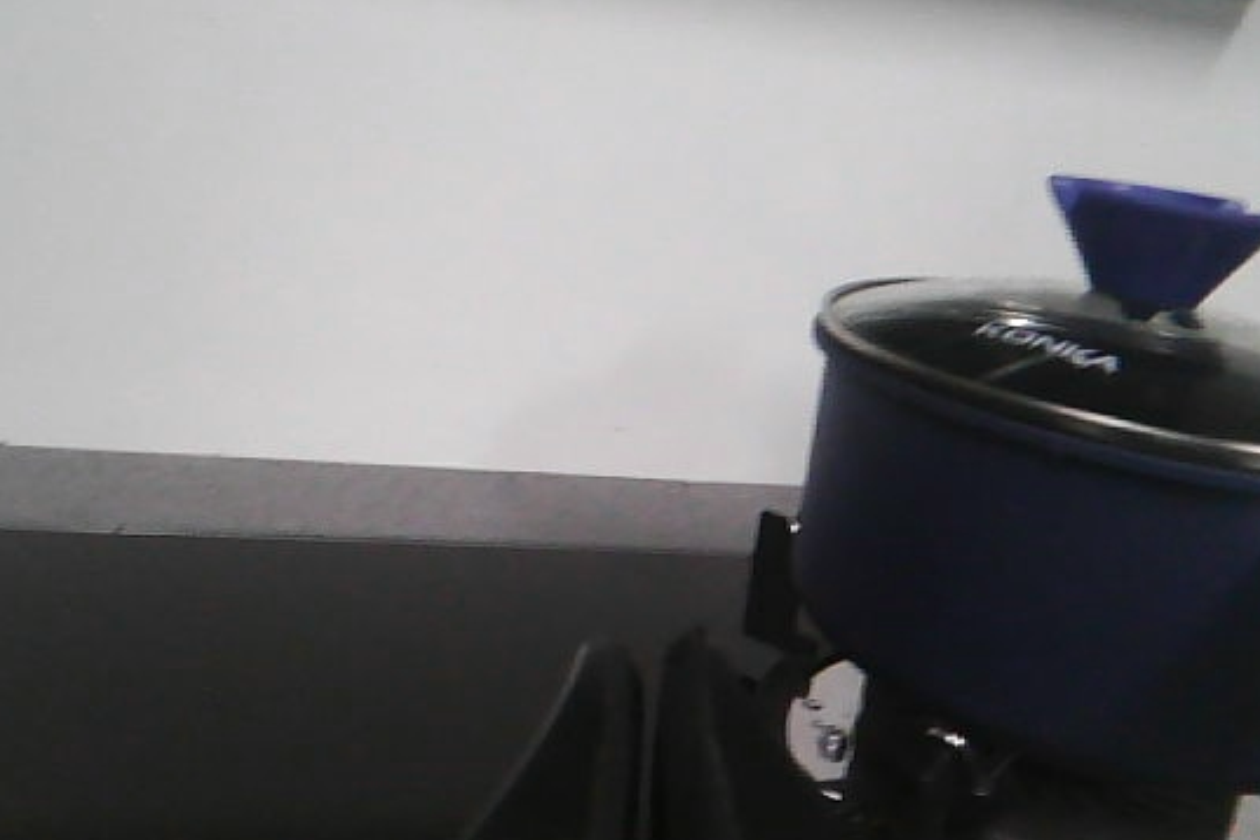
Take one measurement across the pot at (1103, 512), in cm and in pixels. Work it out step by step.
Physical size ≈ 14.1 cm
Edges: (1081, 768), (1141, 187)
Apparent size = √((1141 - 1081)² + (768 - 187)²) = 584 px
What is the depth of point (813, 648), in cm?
41.6
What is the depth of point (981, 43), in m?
0.555
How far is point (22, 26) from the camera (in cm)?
47.6
